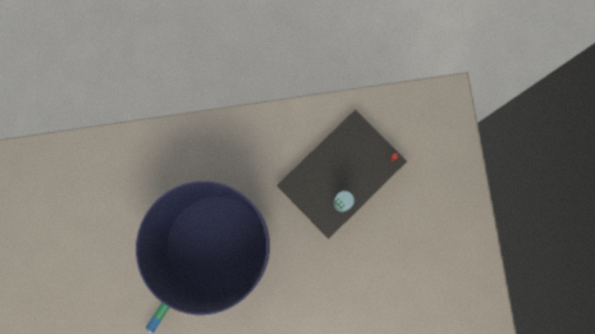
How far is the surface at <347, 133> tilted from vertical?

90°.

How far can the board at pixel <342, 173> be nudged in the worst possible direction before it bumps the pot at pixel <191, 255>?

1.4 in.

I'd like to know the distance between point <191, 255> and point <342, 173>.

7.2 in.

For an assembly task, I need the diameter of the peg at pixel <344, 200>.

0.7 in.

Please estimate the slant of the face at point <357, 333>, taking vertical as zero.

90°.

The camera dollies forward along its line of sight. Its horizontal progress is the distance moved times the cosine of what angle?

84°.

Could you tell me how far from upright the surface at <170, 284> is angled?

6°.

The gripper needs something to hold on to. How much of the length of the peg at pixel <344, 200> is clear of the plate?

2.0 in.

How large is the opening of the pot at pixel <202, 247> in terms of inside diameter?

4.7 in.

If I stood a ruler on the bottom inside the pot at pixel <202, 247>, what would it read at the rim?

4.0 in.

